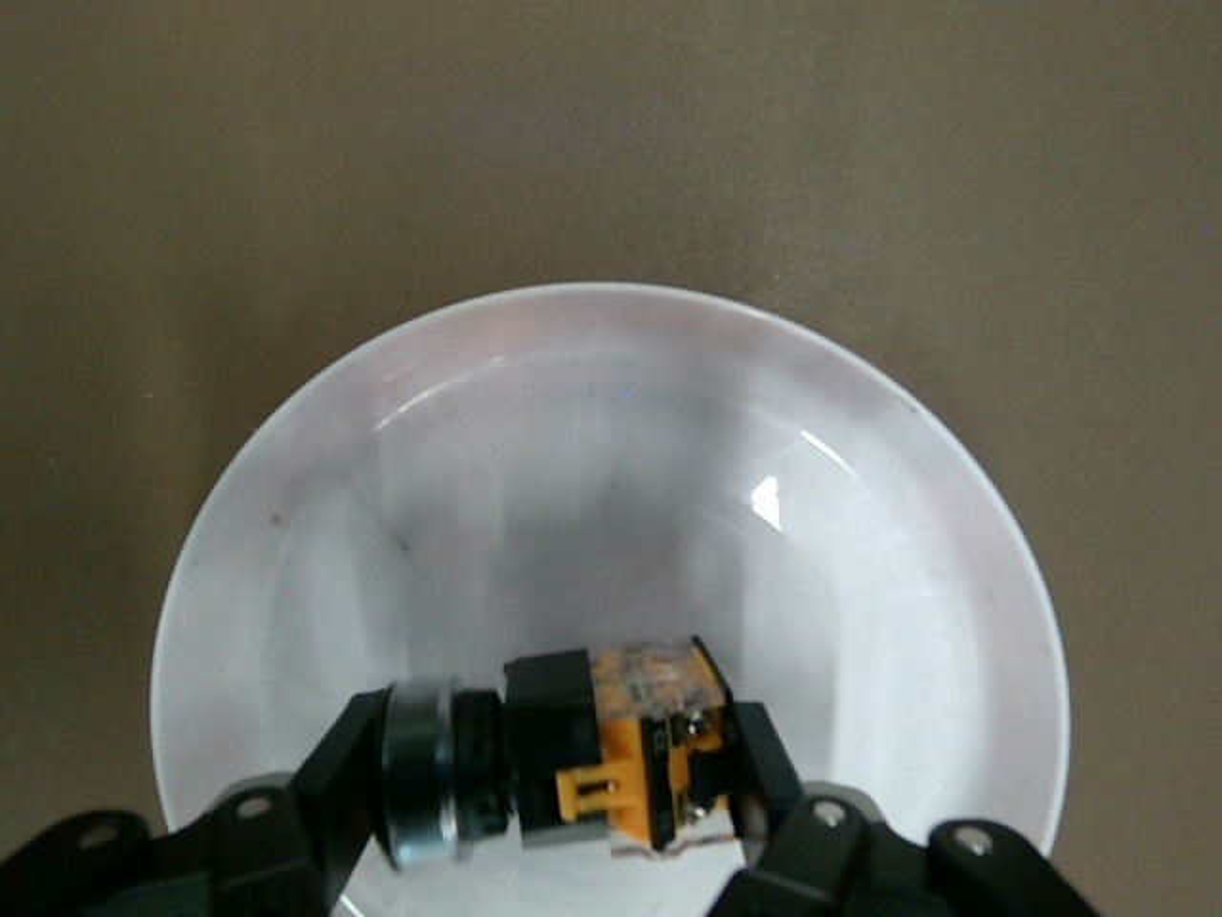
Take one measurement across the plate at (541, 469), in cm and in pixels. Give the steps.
Physical size ≈ 16.6 cm
Edge pixels: (184, 549), (1039, 573)
Apparent size = √((1039 - 184)² + (573 - 549)²) = 855 px
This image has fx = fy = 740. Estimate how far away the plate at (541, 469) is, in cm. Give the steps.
Distance = focal length × physical size / apparent size = 740 × 16.6 / 855 = 14.4 cm
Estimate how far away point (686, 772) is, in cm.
13.5
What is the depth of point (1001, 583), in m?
0.147
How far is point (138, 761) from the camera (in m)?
0.173
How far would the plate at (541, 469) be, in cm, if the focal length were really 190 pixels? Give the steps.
Distance = focal length × physical size / apparent size = 190 × 16.6 / 855 = 3.7 cm
